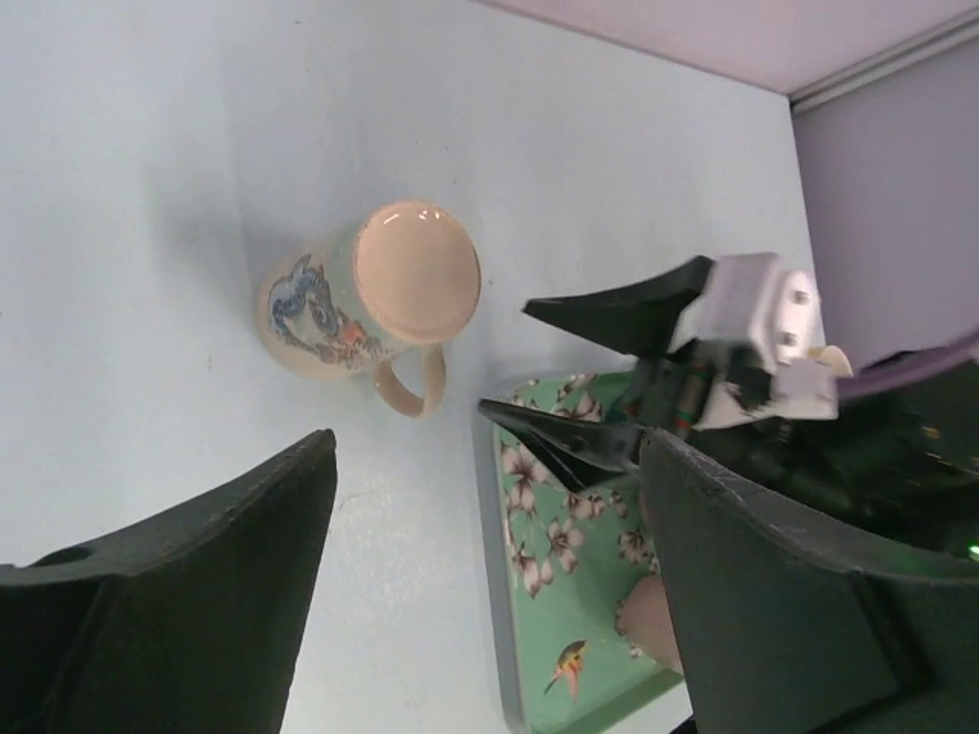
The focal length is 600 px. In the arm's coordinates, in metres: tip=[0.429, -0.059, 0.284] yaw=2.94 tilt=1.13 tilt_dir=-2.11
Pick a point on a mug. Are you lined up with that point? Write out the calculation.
Mug: pixel (344, 306)
Spot straight below the gripper: (238, 451)
Offset right in the image ≈ 0.018 m
Offset up in the image ≈ 0.069 m
Image right, in the arm's axes = (cos(yaw), sin(yaw)) = (cos(2.94), sin(2.94)) = (-0.980, 0.200)
Image up, in the arm's axes = (-sin(yaw), cos(yaw)) = (-0.200, -0.980)
Move = offset right × image right + offset up × image up = 0.018 × (-0.980, 0.200) + 0.069 × (-0.200, -0.980) = (-0.031, -0.064) m
Target = tip + move = (0.429, -0.059) + (-0.031, -0.064) = (0.398, -0.123) m
Length of the move = √((-0.031)² + (-0.064)²) = 0.071 m
Lined up (within 0.02 m)? 0.071 ≥ 0.02, so no
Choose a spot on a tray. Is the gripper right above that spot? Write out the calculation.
Tray: pixel (575, 551)
Spot straight below the gripper: (238, 451)
Offset right in the image ≈ 0.285 m
Offset up in the image ≈ -0.086 m
Image right, in the arm's axes = (cos(yaw), sin(yaw)) = (cos(2.94), sin(2.94)) = (-0.980, 0.200)
Image up, in the arm's axes = (-sin(yaw), cos(yaw)) = (-0.200, -0.980)
Move = offset right × image right + offset up × image up = 0.285 × (-0.980, 0.200) + (-0.086) × (-0.200, -0.980) = (-0.262, 0.141) m
Target = tip + move = (0.429, -0.059) + (-0.262, 0.141) = (0.167, 0.082) m
Length of the move = √((-0.262)² + 0.141²) = 0.298 m
Lined up (within 0.02 m)? 0.298 ≥ 0.02, so no
